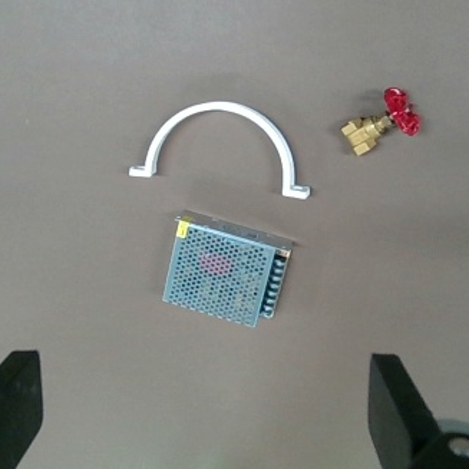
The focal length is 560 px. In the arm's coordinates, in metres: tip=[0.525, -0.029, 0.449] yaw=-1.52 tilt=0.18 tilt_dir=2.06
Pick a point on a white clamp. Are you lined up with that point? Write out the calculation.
White clamp: pixel (294, 190)
Where the gripper would land: (300, 161)
Error right in the image ≈ -0.005 m
Error up in the image ≈ -0.027 m
Image right, in the arm's axes = (cos(yaw), sin(yaw)) = (cos(-1.52), sin(-1.52)) = (0.051, -0.999)
Image up, in the arm's axes = (-sin(yaw), cos(yaw)) = (0.999, 0.051)
Move = error right · image right + error up · image up = -0.005 · (0.051, -0.999) + (-0.027) · (0.999, 0.051) = (-0.027, 0.004) m
Target = tip + move = (0.525, -0.029) + (-0.027, 0.004) = (0.498, -0.025) m
Distance to move = √((-0.027)² + 0.004²) = 0.027 m
Lined up (within 0.02 m)? 0.027 ≥ 0.02, so no
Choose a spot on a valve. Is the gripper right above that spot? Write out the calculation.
Valve: pixel (365, 132)
Where the gripper would land: (300, 161)
Error right in the image ≈ 0.067 m
Error up in the image ≈ 0.035 m
Image right, in the arm's axes = (cos(yaw), sin(yaw)) = (cos(-1.52), sin(-1.52)) = (0.051, -0.999)
Image up, in the arm's axes = (-sin(yaw), cos(yaw)) = (0.999, 0.051)
Move = error right · image right + error up · image up = 0.067 · (0.051, -0.999) + 0.035 · (0.999, 0.051) = (0.038, -0.065) m
Target = tip + move = (0.525, -0.029) + (0.038, -0.065) = (0.563, -0.094) m
Distance to move = √(0.038² + (-0.065)²) = 0.075 m
Lined up (within 0.02 m)? 0.075 ≥ 0.02, so no
